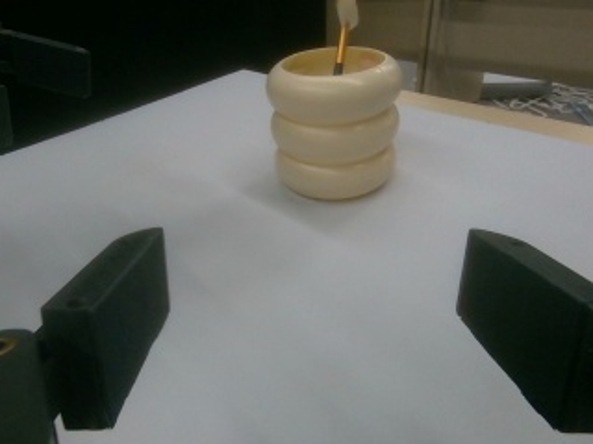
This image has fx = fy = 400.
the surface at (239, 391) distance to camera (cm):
20
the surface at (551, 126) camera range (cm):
46
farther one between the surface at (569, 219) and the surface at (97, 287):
surface at (569, 219)
